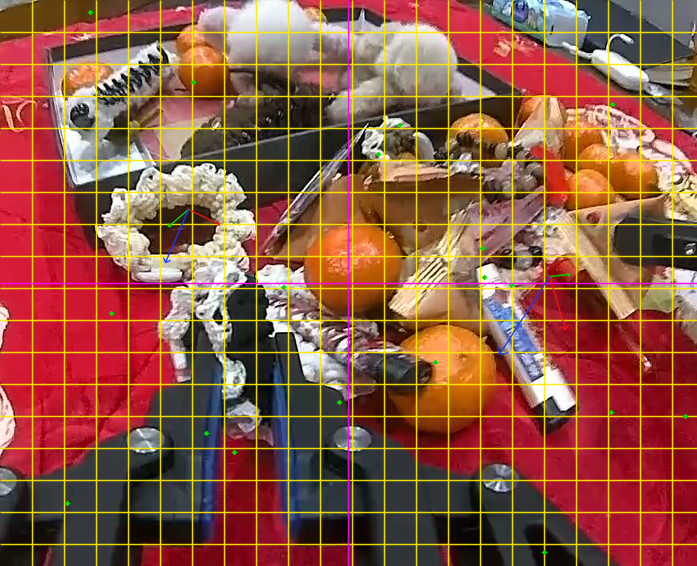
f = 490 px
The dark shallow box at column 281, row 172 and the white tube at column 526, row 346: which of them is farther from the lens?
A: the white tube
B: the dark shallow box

B

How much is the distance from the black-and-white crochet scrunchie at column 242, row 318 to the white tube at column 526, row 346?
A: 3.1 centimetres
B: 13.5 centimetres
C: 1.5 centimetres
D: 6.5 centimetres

B

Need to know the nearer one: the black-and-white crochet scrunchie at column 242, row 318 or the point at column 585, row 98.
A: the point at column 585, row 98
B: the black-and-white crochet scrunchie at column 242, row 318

B

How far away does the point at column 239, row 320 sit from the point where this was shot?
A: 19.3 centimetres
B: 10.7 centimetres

B

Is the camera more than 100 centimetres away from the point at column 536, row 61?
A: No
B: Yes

A

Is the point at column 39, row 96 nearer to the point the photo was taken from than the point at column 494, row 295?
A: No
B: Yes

A

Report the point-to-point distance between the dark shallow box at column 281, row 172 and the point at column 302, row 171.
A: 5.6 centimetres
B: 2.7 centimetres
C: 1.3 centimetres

C

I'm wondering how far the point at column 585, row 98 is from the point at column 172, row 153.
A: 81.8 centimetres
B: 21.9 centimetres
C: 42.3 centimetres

C

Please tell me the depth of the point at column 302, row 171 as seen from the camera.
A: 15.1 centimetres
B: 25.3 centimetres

B

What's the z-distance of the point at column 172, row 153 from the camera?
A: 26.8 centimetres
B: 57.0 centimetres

A

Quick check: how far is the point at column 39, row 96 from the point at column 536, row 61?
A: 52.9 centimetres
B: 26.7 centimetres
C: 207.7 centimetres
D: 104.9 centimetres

A

